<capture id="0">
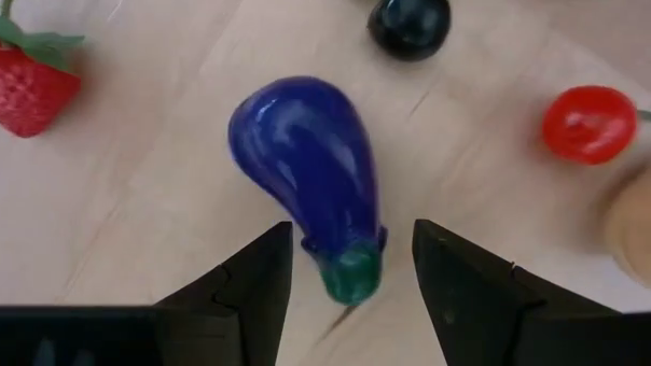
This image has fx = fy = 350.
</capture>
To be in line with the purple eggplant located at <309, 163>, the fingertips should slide 1.1 cm to the left.
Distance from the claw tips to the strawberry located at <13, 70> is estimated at 11.2 cm.
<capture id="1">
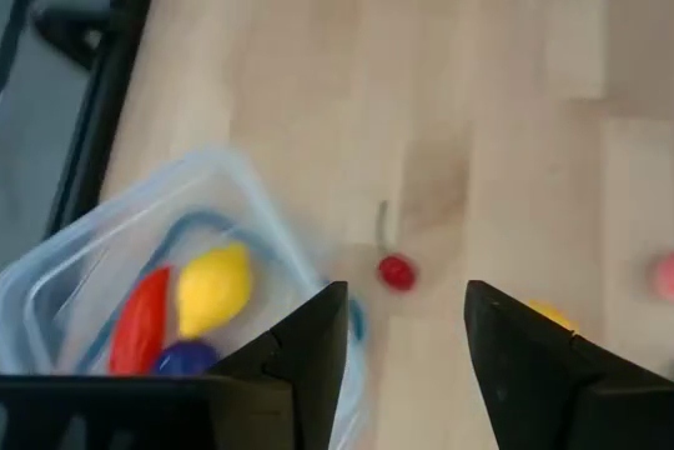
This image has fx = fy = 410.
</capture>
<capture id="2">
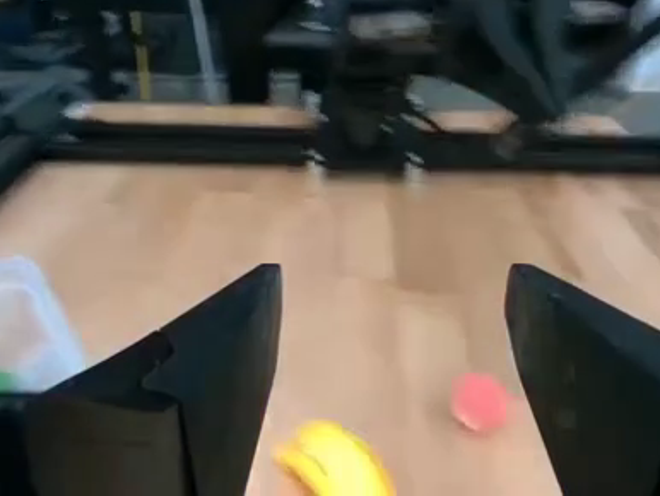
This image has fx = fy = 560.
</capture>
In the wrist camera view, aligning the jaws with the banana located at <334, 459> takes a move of 1.7 cm to the left and 16.9 cm down.
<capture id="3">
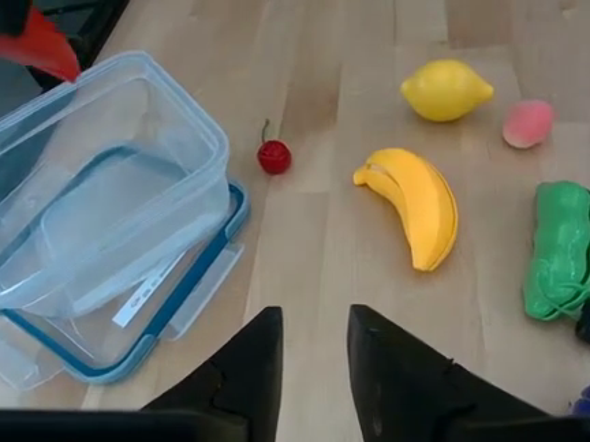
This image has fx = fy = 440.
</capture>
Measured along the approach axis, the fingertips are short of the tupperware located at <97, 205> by 25.1 cm.
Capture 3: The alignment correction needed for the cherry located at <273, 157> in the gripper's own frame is 1.4 cm to the left and 0.7 cm up.
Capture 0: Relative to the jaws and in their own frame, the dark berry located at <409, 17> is 1.9 cm to the right, 6.4 cm up and 1.8 cm forward.
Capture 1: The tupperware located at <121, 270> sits 25.9 cm from the gripper's fingertips.
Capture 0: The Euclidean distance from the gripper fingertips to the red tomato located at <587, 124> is 8.0 cm.
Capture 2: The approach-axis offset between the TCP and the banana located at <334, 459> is 12.3 cm.
